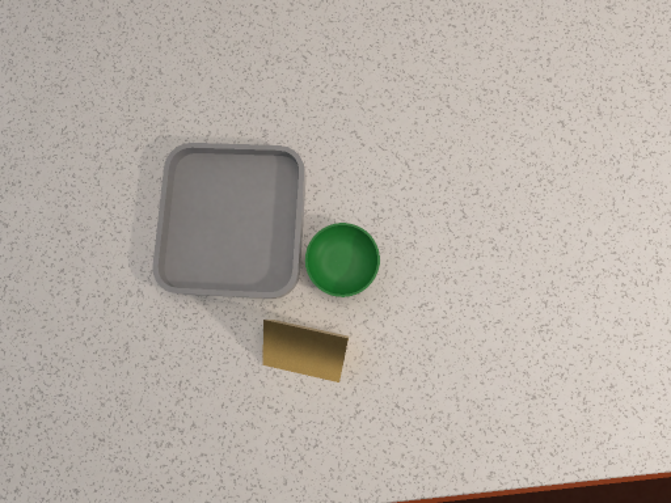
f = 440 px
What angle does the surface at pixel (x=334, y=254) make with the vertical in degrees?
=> ~90 deg.
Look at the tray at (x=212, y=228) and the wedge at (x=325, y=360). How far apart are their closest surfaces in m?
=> ~0.025 metres.
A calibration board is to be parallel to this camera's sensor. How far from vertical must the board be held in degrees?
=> ~81 deg.
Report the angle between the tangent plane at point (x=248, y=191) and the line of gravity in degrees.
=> ~90 deg.
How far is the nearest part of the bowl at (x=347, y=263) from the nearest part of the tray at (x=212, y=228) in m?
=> ~0.008 metres.
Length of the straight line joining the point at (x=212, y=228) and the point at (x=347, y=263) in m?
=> ~0.178 metres.
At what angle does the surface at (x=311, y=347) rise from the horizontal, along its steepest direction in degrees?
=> ~47 deg.
